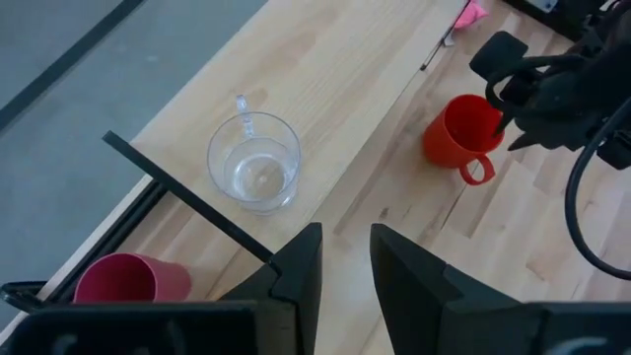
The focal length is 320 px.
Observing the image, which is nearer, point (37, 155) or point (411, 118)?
point (411, 118)

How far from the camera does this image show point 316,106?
35.1 centimetres

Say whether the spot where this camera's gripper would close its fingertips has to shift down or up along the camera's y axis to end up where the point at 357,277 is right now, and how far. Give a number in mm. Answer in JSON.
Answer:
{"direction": "down", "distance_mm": 117}

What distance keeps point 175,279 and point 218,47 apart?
4.479ft

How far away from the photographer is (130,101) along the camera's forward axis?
4.571ft

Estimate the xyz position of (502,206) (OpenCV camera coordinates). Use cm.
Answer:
(28.5, 3.9, 49.1)

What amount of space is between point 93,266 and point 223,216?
0.151 metres

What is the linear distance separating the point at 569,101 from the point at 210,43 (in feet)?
4.998

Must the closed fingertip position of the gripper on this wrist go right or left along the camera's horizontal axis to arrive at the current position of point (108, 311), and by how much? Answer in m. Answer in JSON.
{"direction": "left", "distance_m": 0.033}

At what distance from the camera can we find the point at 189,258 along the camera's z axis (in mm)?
443

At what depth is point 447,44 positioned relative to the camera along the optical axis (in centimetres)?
56.5

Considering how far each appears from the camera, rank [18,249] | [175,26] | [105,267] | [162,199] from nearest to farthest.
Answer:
[105,267] → [162,199] → [18,249] → [175,26]

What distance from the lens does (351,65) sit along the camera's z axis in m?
0.368

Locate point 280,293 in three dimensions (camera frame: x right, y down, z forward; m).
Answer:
(-0.007, 0.021, 0.061)

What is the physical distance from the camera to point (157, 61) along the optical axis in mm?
1452

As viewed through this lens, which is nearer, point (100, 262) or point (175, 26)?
point (100, 262)

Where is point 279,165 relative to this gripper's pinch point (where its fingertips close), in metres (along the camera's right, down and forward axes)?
(-0.050, -0.036, 0.222)

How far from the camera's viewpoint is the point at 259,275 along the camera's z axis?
0.068 meters

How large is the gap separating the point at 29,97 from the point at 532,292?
1909mm

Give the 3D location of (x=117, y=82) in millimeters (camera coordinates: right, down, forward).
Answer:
(-899, -444, 1418)

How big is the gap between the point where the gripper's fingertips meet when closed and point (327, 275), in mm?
357

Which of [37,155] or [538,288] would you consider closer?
[538,288]

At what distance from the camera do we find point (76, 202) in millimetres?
1274

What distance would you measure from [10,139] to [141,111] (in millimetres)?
543

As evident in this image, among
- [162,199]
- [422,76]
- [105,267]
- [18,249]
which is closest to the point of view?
[105,267]

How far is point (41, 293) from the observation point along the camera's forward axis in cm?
41.4

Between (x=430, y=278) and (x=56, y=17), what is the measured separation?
2075mm
